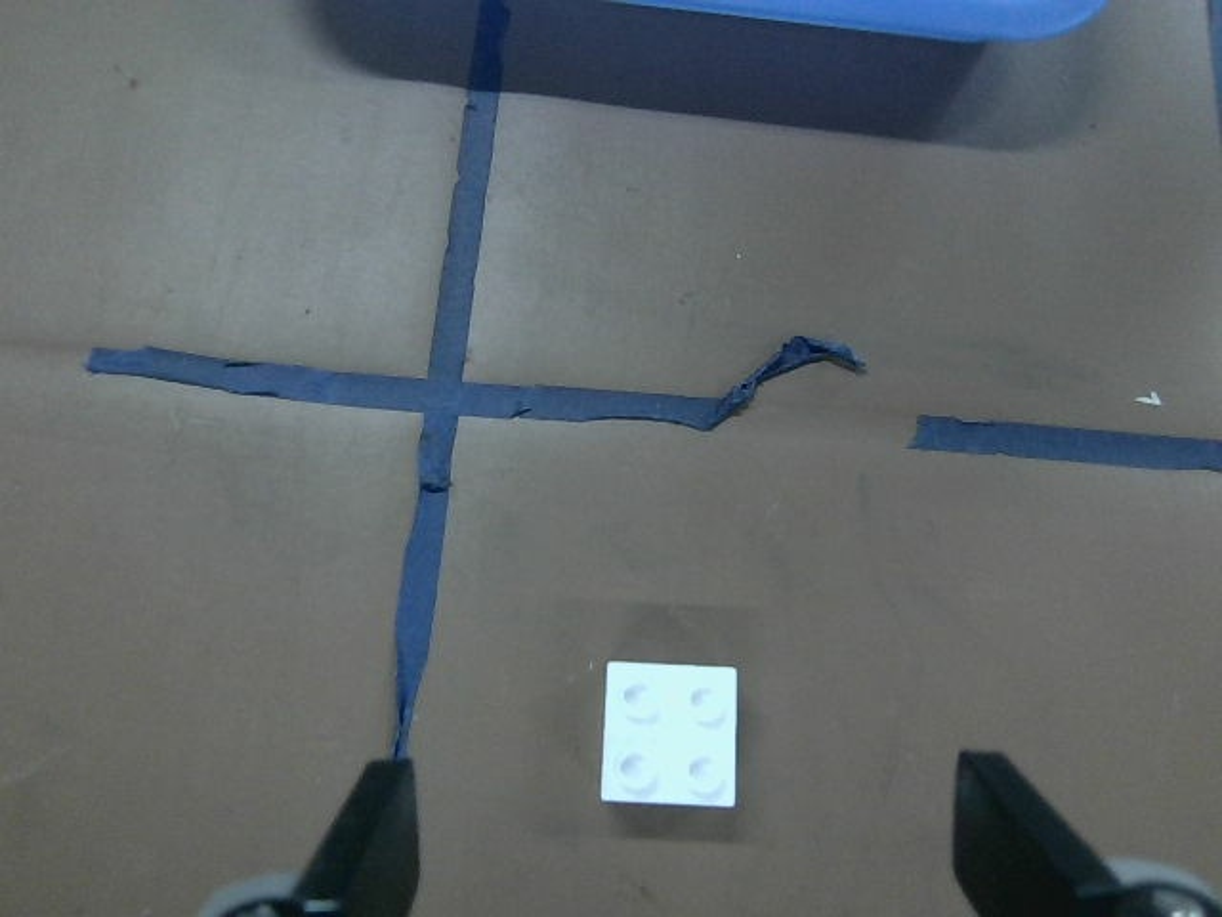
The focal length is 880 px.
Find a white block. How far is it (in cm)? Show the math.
Pixel: (669, 715)
Edges: (667, 802), (674, 665)
Size in pixels = sqrt((674 - 667)**2 + (802 - 665)**2) = 137 px
Physical size ~ 3.2 cm
Depth = focal length * physical size / size in pixels = 880 * 3.2 / 137 = 20.6 cm
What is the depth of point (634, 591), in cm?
24.1
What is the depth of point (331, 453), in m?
0.249
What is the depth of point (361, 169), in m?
0.271
